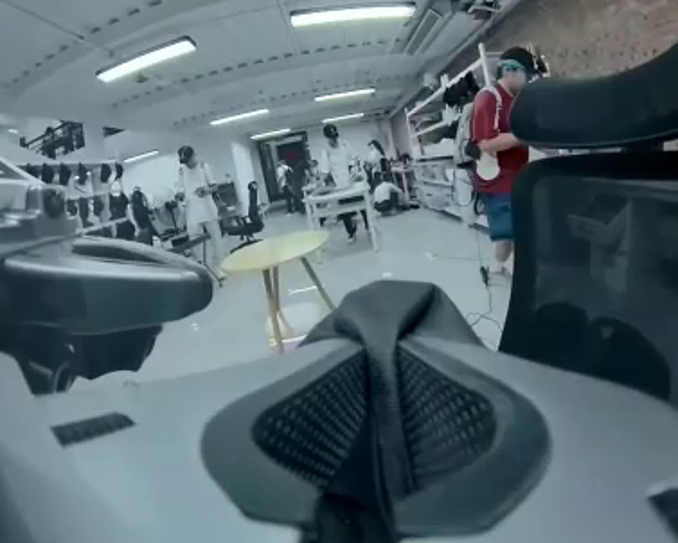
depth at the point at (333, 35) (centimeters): 270.5
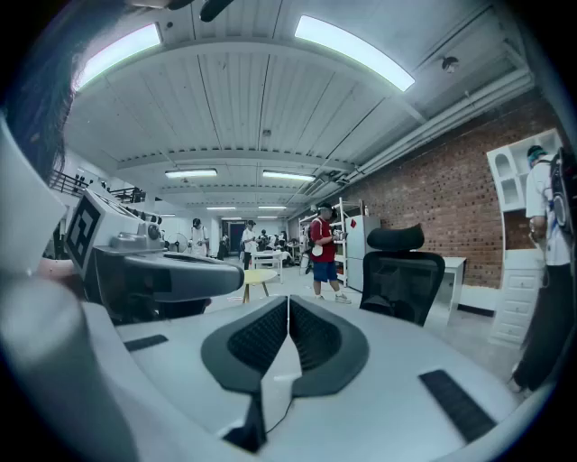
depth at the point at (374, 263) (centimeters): 81.4
